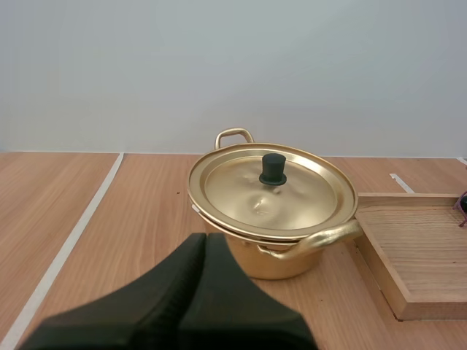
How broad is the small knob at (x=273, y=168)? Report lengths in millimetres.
21 millimetres.

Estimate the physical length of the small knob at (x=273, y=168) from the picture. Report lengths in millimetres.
32 millimetres.

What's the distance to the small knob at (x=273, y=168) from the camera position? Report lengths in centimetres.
27.3 centimetres.

